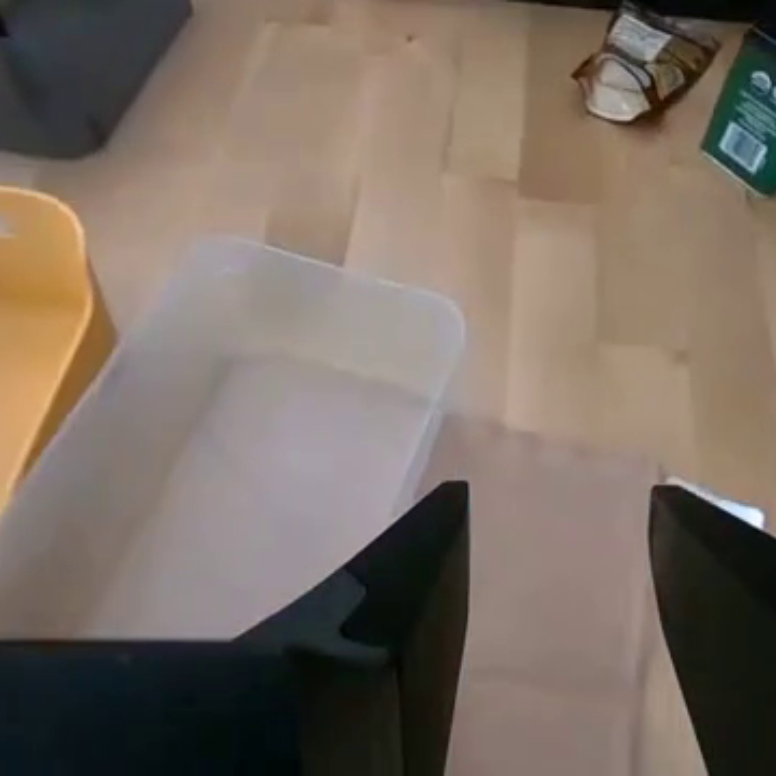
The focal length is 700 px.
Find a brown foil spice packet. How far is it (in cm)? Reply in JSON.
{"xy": [656, 54], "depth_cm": 48.1}
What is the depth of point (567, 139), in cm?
44.8
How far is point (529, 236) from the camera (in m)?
0.406
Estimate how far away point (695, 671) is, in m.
0.086
